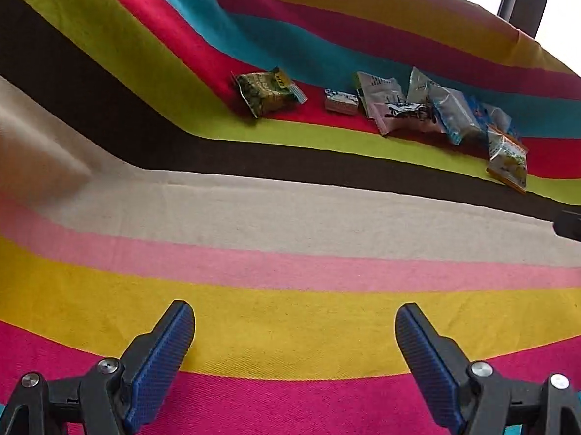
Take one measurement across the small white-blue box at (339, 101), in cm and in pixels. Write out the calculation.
Physical span ≈ 3.3 cm
Edge pixels: (325, 98), (358, 106)
Apparent span = √((358 − 325)² + (106 − 98)²) = 34 px
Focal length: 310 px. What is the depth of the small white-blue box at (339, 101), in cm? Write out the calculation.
Distance from the camera = focal length × physical span ÷ apparent span = 310 × 3.3 ÷ 34 = 30.1 cm
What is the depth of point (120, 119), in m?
0.171
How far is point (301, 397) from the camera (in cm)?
10.9
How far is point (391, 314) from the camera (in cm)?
14.2
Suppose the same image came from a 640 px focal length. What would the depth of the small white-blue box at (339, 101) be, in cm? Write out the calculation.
Distance from the camera = focal length × physical span ÷ apparent span = 640 × 3.3 ÷ 34 = 62.1 cm
